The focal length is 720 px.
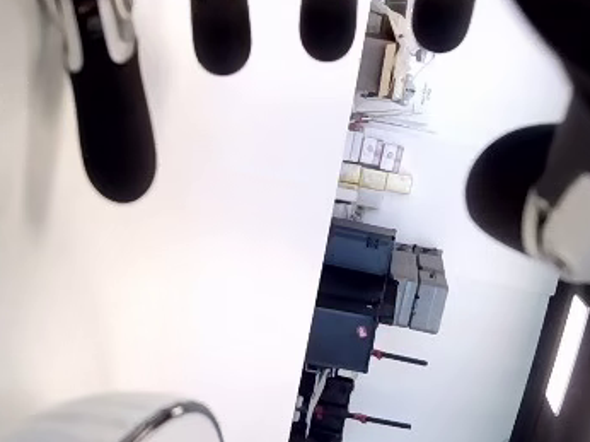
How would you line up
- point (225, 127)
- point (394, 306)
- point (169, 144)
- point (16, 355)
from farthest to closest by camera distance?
point (394, 306) → point (225, 127) → point (169, 144) → point (16, 355)

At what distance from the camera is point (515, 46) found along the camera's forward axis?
13.960ft

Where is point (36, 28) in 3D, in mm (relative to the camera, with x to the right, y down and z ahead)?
(-42, -32, 107)

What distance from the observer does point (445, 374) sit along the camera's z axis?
14.718 ft

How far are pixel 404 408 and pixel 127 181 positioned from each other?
15.494 ft

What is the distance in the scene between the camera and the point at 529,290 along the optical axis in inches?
168.39

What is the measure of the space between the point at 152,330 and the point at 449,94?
4.392 m

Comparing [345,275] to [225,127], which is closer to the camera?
[225,127]

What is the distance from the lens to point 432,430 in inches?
180.91

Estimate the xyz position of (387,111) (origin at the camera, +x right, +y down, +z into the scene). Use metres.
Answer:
(0.593, -0.704, 4.518)

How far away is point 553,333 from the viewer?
419.8 centimetres

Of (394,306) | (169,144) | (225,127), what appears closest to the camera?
(169,144)

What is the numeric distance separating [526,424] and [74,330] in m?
4.645

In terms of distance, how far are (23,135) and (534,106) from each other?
4.502 metres

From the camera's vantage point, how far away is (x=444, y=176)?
448.6 centimetres

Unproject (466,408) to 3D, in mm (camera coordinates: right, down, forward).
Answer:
(1132, 1230, 4492)

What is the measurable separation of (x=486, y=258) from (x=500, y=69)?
47.61 inches

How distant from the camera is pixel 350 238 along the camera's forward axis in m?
4.434

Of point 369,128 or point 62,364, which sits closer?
point 62,364

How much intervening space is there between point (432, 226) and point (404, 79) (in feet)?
3.153

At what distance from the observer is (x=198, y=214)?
0.250 meters

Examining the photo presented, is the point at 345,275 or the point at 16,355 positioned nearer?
the point at 16,355

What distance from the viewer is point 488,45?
4295 millimetres
